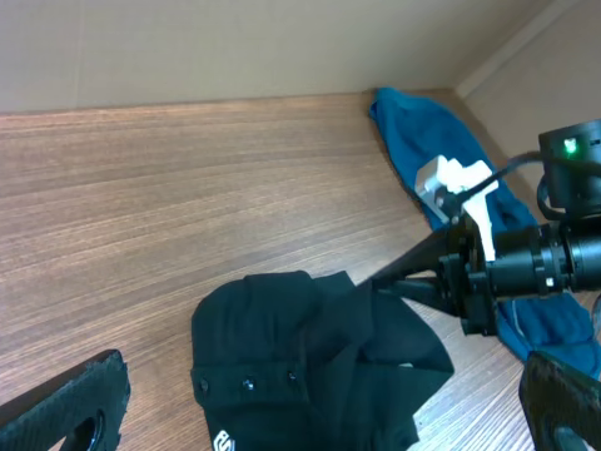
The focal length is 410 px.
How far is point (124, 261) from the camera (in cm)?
38.0
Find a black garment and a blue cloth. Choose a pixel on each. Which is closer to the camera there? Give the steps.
Black garment: pixel (322, 363), depth ~ 34.6 cm
Blue cloth: pixel (542, 325), depth ~ 58.7 cm
Compare the depths: 34.6 < 58.7
Closer to the camera: black garment
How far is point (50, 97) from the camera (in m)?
0.41
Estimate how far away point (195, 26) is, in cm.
42.2
